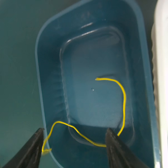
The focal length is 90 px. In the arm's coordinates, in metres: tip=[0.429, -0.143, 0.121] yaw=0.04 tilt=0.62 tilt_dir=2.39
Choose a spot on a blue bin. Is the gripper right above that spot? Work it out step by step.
Blue bin: pixel (39, 72)
Going straight down, the gripper lands at: (96, 105)
Error right in the picture ≈ -0.093 m
Error up in the picture ≈ 0.062 m
Picture right, in the arm's axes = (cos(yaw), sin(yaw)) = (cos(0.04), sin(0.04)) = (0.999, 0.040)
Picture up, in the arm's axes = (-sin(yaw), cos(yaw)) = (-0.040, 0.999)
Move = error right * picture right + error up * picture up = -0.093 * (0.999, 0.040) + 0.062 * (-0.040, 0.999) = (-0.095, 0.058) m
Target = tip + move = (0.429, -0.143) + (-0.095, 0.058) = (0.334, -0.085) m
Distance to move = sqrt((-0.095)^2 + 0.058^2) = 0.111 m
Lined up (within 0.02 m)? 0.111 >= 0.02, so no
